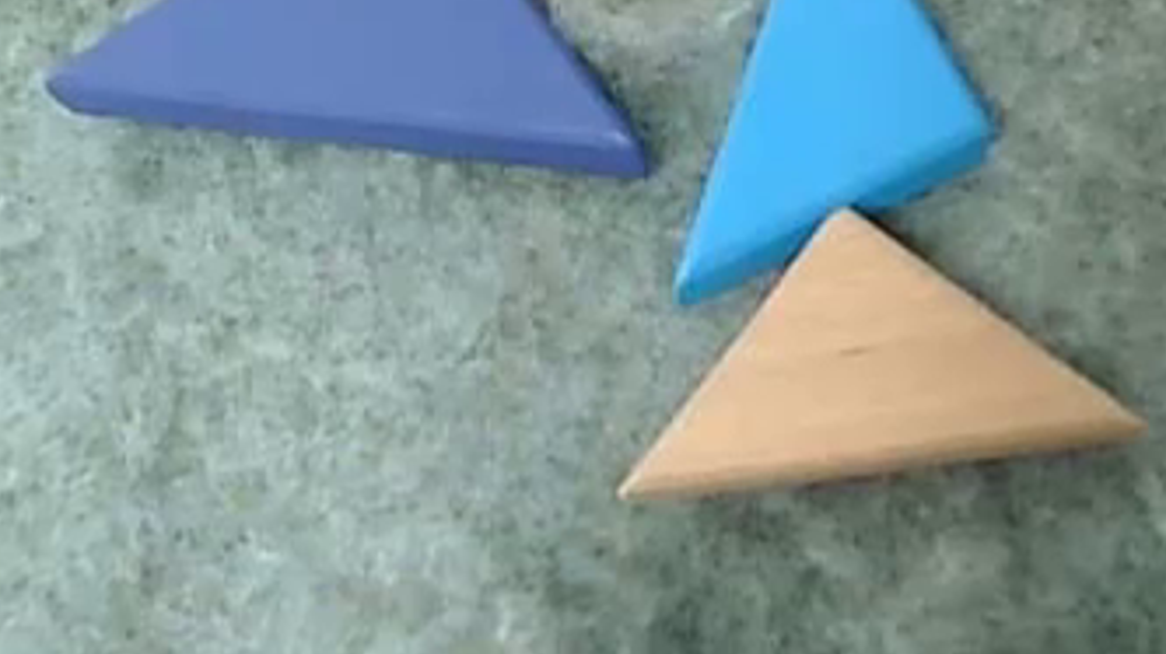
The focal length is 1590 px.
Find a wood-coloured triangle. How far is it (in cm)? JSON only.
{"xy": [877, 375], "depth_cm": 14.7}
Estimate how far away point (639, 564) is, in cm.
15.5
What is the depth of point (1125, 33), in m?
0.157
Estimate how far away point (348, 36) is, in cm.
16.1
